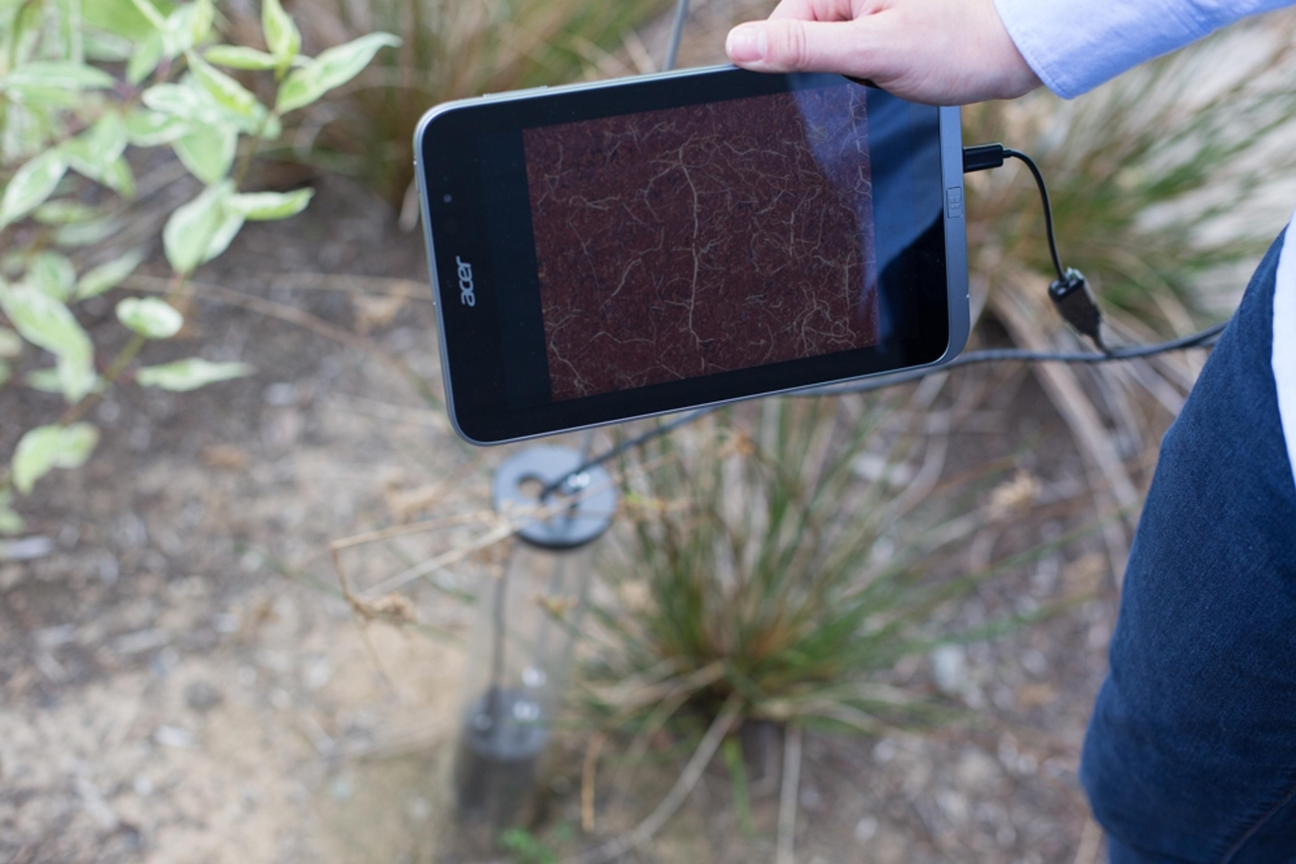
Any idea how wide the cable connector plug at (1078, 306) is? Report lengths in mm.
Answer:
approximately 17 mm
Determine whether the metal disc cap in ground is narrower than 120 mm. Answer yes or no.
Answer:
yes
longest dimension the acer tablet at (687, 245)
Report lengths in mm.
Answer:
approximately 221 mm
I'd like the distance from the camera to the acer tablet at (687, 245). Report lengths in mm.
Answer:
approximately 558 mm
how long is the cable connector plug at (1078, 306)
Report lengths in mm.
Answer:
approximately 40 mm
